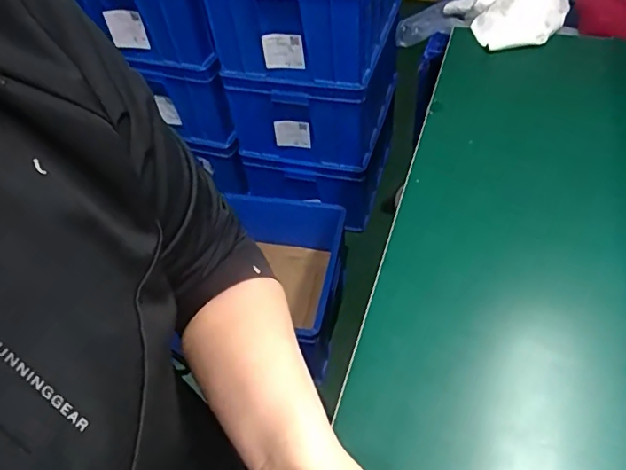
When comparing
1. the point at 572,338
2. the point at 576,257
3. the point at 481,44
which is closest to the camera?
the point at 572,338

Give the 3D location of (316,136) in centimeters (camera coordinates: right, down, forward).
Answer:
(0.9, -28.3, 145.3)

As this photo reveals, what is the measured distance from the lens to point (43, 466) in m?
0.194

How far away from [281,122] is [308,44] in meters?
0.265

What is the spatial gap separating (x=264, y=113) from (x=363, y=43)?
0.340 m

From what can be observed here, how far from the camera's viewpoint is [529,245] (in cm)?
61.2

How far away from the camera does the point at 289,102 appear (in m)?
1.387

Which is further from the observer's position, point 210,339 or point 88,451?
point 210,339

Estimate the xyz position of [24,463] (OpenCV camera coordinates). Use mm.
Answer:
(-108, 85, 189)

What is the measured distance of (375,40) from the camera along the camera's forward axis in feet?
4.510

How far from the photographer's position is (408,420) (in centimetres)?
49.7

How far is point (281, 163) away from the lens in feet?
5.196

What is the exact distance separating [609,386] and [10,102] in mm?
521

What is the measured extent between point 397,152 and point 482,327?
4.505 ft

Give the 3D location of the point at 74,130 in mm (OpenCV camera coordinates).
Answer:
(-100, -44, 213)

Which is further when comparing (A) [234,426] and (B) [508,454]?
(B) [508,454]

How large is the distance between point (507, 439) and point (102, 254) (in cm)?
40.0

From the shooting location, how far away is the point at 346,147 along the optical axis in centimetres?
147.8

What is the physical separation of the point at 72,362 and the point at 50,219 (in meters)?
0.059

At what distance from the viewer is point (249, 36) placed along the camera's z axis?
4.214 feet

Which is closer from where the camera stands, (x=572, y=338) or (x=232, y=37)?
(x=572, y=338)

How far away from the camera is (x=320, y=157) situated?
4.955 feet

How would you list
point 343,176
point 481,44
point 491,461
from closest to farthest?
1. point 491,461
2. point 481,44
3. point 343,176
